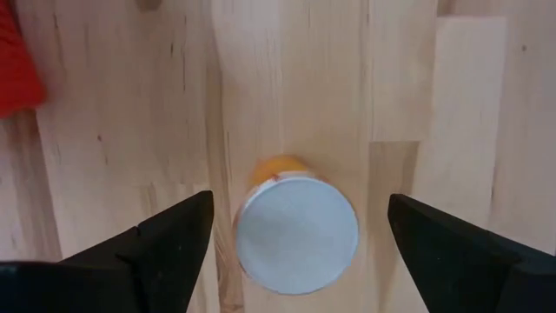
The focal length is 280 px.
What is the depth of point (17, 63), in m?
0.13
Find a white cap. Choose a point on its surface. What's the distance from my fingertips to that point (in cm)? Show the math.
Where the fingertips would meet: at (305, 208), depth ≈ 11.0 cm
White cap: at (296, 234), depth ≈ 10.2 cm
Forward = object depth - fingertip depth = 10.2 - 11.0 = -0.8 cm
Right of the fingertips ≈ -0.4 cm
Down from the fingertips ≈ 0.8 cm
Distance = √(forward² + right² + down²) = √((-0.8)² + (-0.4)² + 0.8²) = 1.2 cm
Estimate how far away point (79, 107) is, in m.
0.15
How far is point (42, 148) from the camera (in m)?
0.15
